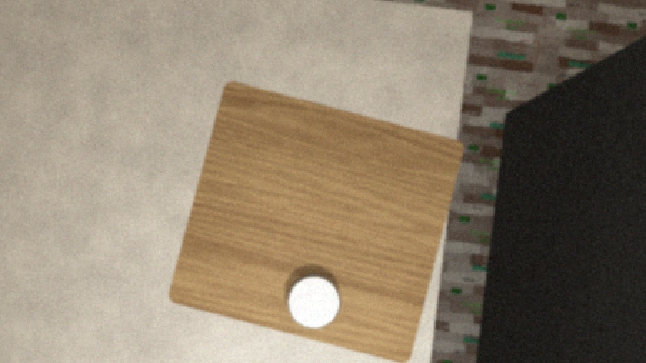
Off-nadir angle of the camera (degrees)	6°
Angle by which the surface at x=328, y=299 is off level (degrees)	0°
